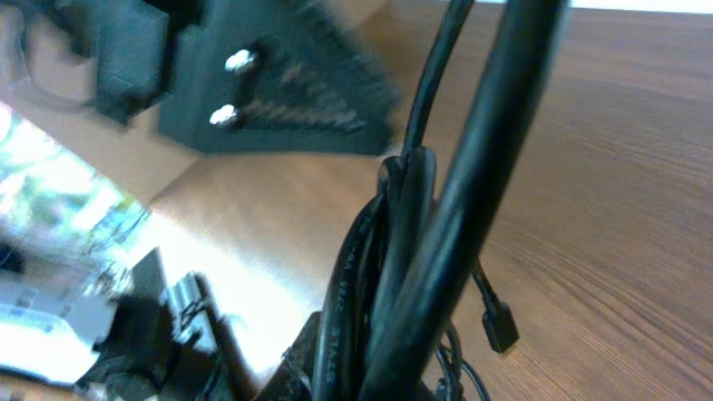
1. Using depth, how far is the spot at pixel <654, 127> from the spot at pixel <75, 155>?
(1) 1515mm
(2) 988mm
2
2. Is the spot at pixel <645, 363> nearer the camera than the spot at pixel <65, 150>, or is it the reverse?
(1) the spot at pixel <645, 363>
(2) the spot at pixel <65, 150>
1
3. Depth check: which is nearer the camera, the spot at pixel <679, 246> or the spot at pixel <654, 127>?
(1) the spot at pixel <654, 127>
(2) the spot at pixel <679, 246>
2
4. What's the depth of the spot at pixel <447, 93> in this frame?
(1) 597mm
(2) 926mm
1
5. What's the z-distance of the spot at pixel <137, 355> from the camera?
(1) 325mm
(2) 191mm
1
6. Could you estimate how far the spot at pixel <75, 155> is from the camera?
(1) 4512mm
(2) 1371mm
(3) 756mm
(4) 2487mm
3
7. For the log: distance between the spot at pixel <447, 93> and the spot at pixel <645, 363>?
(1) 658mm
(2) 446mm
2
